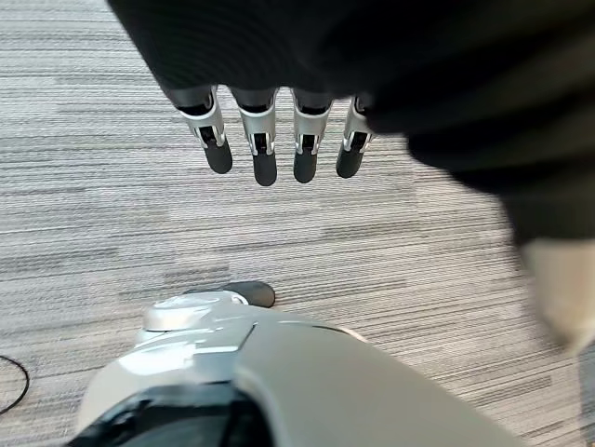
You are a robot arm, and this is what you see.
Operator: Camera distance of the spot at pixel 363,224?
Robot: 665 mm
Operator: Camera distance of the spot at pixel 12,387?
Robot: 480 mm
Operator: Camera distance of the spot at pixel 452,198?
Robot: 738 mm
Operator: Camera distance of the spot at pixel 55,188?
Robot: 541 mm
Operator: Camera distance of the spot at pixel 442,48?
Robot: 61 mm
